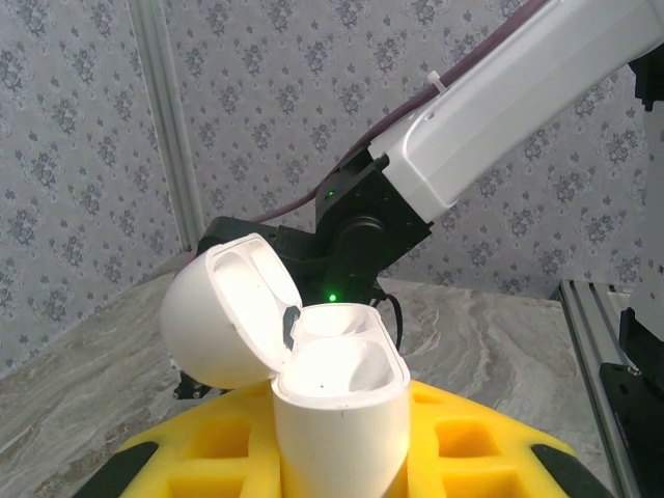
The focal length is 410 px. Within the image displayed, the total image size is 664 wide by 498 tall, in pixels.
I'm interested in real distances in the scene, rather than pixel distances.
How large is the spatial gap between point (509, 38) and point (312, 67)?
0.496 meters

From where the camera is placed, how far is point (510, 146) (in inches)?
9.86

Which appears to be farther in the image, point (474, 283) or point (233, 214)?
point (233, 214)

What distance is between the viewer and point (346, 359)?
72 mm

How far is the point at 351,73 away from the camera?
0.659 meters

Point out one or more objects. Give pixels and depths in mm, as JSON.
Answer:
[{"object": "case", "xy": [337, 414], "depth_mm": 53}]

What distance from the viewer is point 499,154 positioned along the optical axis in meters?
0.251

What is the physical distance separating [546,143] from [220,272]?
66.1 centimetres

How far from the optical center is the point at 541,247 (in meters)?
0.681

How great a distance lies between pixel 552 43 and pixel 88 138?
0.663m

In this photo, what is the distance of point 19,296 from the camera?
55.9 centimetres

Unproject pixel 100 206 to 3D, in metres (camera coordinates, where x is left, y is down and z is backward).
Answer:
(0.394, -0.071, -0.672)

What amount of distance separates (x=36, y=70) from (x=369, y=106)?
48.3 cm

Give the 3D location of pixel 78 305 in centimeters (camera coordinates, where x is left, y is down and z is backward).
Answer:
(41.7, 9.0, -65.0)

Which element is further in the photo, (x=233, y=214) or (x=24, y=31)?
(x=233, y=214)

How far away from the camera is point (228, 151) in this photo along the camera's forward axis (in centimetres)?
78.9

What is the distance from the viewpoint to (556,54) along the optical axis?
0.747 ft

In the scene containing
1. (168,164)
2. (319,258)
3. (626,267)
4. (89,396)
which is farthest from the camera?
(168,164)
